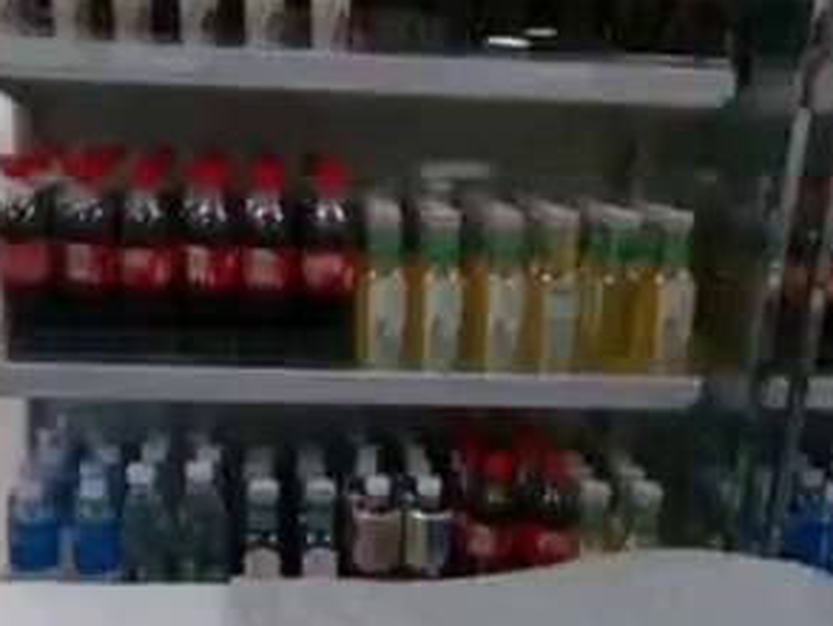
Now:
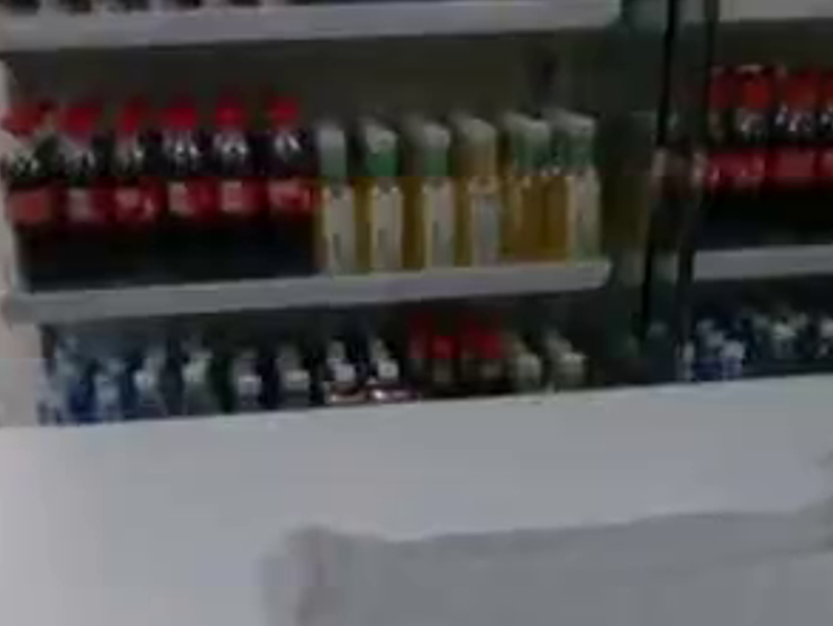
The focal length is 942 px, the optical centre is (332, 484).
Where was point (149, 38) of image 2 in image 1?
[180, 77]
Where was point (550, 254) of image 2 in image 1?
[632, 365]
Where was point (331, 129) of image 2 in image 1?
[384, 200]
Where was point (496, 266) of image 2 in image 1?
[568, 373]
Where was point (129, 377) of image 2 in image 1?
[122, 470]
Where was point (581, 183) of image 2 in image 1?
[673, 285]
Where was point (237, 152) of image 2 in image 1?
[271, 217]
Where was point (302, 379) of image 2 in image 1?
[326, 489]
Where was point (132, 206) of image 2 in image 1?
[142, 269]
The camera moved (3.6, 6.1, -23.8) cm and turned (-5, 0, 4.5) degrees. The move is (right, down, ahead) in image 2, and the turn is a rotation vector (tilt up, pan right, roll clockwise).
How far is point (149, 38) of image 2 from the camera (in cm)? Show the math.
In image 1: (180, 77)
Lens distortion: small
With the camera's turn undone = (180, 77) rotated by (5, 0, -4.5) degrees = (137, -11)
Disparity in y = -11 - 38 = -49 px
Pixels from centre = -11 - 484 = -495 px
Depth = (focal length · move down - pixels from centre · move ahead) / disparity = (942 · 6.1 - (-495) · (-23.8)) / (-49) = (5746.2 - 11781) / (-49) = -6034.8 / (-49) = 123.2 cm
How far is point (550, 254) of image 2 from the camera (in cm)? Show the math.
In image 1: (632, 365)
Lens distortion: small
With the camera's turn undone = (632, 365) rotated by (5, 0, -4.5) degrees = (623, 257)
Disparity in x = 623 - 550 = 73 px
Pixels from centre = 623 - 332 = 291 px
Depth = (focal length · move right - pixels from centre · move ahead) / disparity = (942 · 3.6 - 291 · (-23.8)) / 73 = (3391.2 - (-6925.8)) / 73 = 10317 / 73 = 141.3 cm
